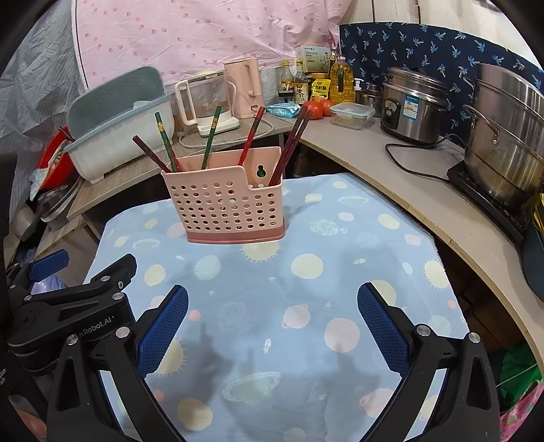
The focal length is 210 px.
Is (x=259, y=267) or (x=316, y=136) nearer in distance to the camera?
(x=259, y=267)

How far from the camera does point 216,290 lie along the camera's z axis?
302 mm

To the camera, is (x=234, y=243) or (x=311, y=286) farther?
(x=234, y=243)

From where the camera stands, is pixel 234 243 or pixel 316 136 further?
pixel 316 136

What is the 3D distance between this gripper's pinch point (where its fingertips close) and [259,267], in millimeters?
202

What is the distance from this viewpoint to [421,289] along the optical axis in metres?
0.26

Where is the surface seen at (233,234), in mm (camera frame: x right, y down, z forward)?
(-70, 9, 361)

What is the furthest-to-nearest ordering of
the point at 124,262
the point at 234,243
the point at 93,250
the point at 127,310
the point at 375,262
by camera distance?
the point at 93,250, the point at 234,243, the point at 375,262, the point at 124,262, the point at 127,310

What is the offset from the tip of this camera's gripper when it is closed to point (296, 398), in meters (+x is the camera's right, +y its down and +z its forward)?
(0.025, 0.160, 0.055)

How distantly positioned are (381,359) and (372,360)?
0.01 meters

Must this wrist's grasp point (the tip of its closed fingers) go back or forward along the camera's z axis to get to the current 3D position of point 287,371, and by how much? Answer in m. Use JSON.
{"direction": "forward", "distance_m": 0.082}

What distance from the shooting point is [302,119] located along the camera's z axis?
277mm

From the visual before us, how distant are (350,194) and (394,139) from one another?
0.37 metres

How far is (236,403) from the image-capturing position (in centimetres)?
18.2

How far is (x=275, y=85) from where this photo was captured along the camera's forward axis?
89.0 cm

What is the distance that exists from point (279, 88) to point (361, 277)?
0.99 metres

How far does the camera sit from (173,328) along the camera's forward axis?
0.272 ft

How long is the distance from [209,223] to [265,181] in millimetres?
120

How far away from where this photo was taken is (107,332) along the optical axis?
0.249 feet

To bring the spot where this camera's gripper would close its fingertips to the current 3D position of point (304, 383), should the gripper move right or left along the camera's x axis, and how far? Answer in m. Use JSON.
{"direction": "right", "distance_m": 0.036}

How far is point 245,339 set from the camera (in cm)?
24.6

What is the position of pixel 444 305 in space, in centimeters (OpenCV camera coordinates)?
(27.1, 12.2, 23.6)

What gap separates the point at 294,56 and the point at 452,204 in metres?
1.03

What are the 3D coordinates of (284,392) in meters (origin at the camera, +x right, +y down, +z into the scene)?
(0.012, 0.191, 0.191)

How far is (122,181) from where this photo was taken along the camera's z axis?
489 millimetres

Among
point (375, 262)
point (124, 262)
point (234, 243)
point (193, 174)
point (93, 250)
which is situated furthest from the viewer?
point (93, 250)

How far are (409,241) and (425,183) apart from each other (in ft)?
0.66
